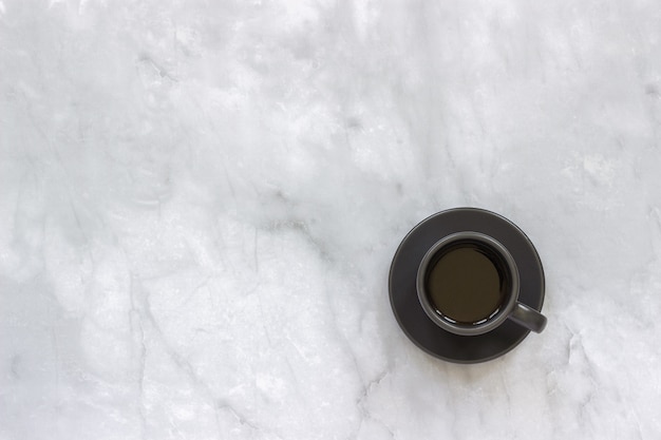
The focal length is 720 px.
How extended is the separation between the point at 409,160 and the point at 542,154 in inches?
6.6

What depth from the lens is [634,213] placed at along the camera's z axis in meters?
0.91

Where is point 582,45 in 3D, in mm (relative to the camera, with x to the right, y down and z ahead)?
(319, -221, 912)

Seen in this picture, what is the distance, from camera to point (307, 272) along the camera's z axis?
0.92 meters

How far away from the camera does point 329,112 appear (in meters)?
0.92

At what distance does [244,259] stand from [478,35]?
41 centimetres

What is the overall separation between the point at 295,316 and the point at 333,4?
40 cm

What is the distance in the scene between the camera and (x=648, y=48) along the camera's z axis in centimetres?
91

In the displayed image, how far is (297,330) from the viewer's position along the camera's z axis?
3.03 ft

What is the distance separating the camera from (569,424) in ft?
2.98

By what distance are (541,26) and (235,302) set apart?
53 cm

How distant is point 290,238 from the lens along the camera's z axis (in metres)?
0.93

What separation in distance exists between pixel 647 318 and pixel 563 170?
21cm

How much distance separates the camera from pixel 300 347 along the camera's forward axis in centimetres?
92

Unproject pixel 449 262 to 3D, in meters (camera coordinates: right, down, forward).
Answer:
(0.14, 0.05, 0.85)

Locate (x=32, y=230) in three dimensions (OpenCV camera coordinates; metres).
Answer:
(-0.39, 0.01, 0.95)

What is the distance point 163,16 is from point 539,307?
0.60 metres

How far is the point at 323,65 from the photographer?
0.92 meters
